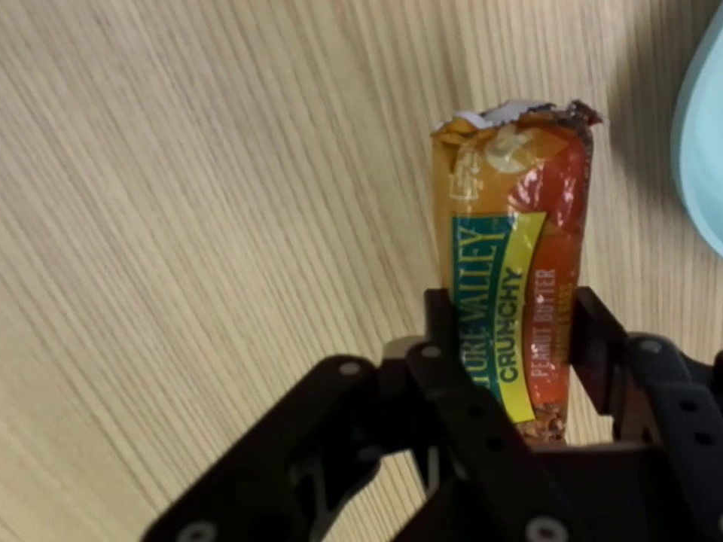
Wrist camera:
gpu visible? No
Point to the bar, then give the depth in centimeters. (510, 203), 13.0 centimeters
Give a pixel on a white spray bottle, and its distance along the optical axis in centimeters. I can't find the white spray bottle in this picture.
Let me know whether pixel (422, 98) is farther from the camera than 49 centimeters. No
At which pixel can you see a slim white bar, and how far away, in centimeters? I can't tell, because I don't see any slim white bar.
